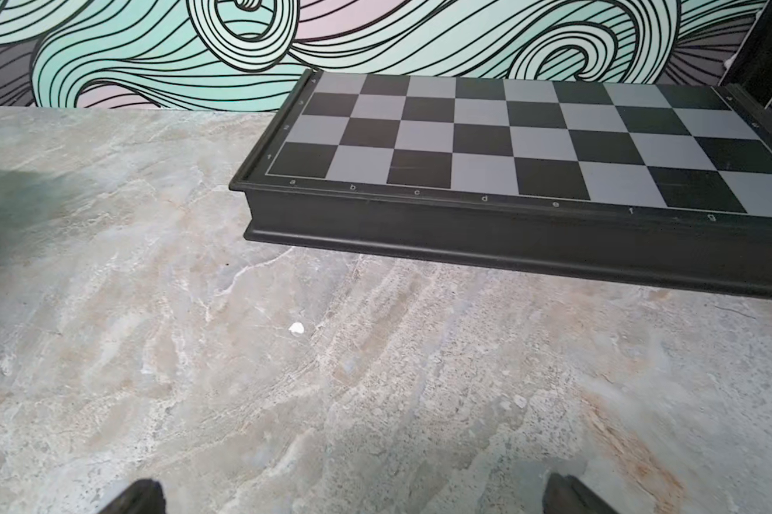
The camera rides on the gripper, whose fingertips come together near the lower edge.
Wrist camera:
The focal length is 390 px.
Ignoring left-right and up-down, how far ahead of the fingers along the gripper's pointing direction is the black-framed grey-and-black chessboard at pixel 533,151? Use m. Approximately 0.211 meters.
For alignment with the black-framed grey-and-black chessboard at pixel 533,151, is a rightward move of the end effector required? Yep.
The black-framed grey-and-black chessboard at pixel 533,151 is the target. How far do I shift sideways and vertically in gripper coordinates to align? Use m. Right 0.126 meters, then up 0.039 meters.
